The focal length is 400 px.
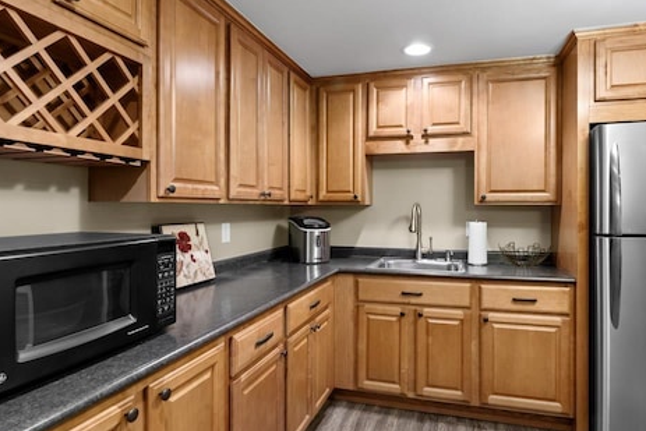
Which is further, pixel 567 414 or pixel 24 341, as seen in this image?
pixel 567 414

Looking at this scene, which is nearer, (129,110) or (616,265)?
(129,110)

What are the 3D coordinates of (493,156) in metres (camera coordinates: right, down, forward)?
(1.13, -0.39, 2.59)

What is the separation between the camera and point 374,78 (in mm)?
2866

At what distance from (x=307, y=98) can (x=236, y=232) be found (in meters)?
1.12

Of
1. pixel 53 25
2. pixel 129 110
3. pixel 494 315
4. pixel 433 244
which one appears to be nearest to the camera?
pixel 53 25

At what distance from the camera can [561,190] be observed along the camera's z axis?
7.94 feet

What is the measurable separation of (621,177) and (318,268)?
1.77 metres

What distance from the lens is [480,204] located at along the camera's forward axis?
266 centimetres

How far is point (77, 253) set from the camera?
1070 mm

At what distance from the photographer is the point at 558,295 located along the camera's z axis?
2197mm

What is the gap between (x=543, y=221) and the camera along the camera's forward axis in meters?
2.76

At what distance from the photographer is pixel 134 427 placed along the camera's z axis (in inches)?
43.2

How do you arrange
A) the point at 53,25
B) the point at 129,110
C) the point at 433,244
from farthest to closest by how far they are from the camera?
the point at 433,244 > the point at 129,110 > the point at 53,25

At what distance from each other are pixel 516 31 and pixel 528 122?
2.02 feet

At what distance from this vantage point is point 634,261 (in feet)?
6.17

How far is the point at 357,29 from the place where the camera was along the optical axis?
7.15 feet

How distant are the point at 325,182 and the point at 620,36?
1988 millimetres

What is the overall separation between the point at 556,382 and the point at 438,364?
66 cm

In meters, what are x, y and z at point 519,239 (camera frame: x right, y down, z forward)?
(1.42, 0.17, 2.80)

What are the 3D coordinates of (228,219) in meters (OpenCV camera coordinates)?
(-0.58, 0.02, 2.58)

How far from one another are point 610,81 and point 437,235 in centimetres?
146

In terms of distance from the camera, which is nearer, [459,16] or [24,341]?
[24,341]
